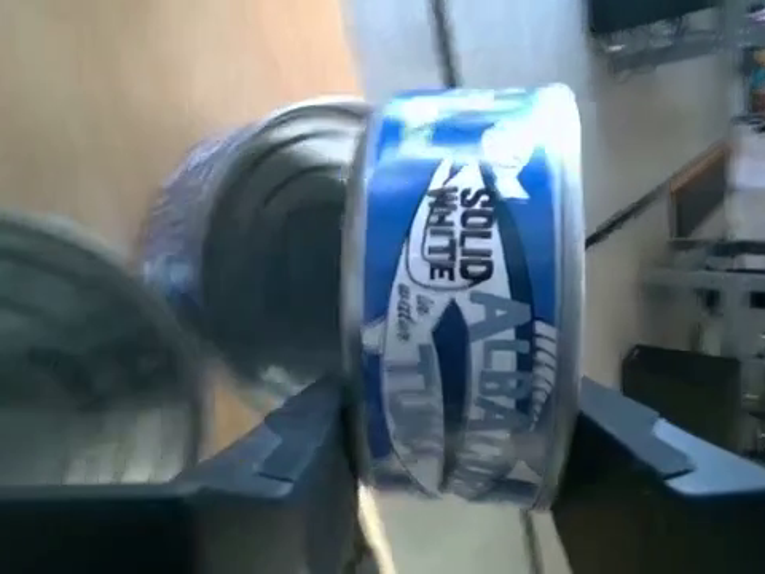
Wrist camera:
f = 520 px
- The blue-labelled tin at x=464, y=209 — how long is it? No need to be exact.
- close to 7 cm
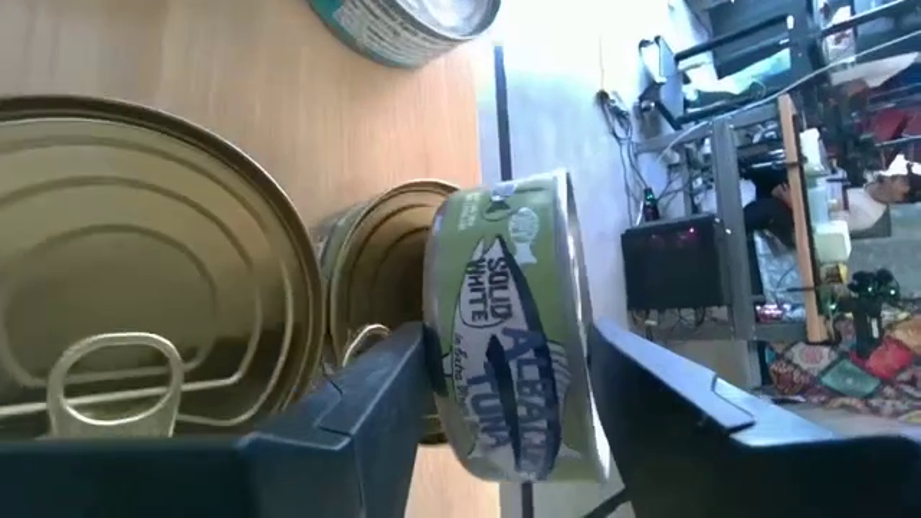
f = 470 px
- The green-labelled tuna tin at x=507, y=288 — how long is it? No need to be exact.
- close to 7 cm
